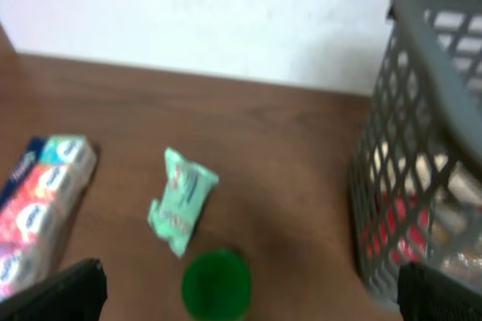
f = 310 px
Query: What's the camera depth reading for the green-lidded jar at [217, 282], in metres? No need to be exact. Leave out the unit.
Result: 0.28
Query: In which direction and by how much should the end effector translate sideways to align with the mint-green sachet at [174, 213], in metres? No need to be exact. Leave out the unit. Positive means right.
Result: -0.09
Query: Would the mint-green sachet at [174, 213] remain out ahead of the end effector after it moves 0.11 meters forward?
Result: Yes.
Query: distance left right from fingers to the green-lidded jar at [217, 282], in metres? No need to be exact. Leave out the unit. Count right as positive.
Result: -0.03
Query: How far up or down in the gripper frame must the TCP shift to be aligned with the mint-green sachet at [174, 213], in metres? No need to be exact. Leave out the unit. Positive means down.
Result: 0.14
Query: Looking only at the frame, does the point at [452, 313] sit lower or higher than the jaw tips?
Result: Lower.
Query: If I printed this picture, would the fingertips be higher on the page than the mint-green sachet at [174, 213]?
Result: No.
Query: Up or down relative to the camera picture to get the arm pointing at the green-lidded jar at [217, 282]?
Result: down
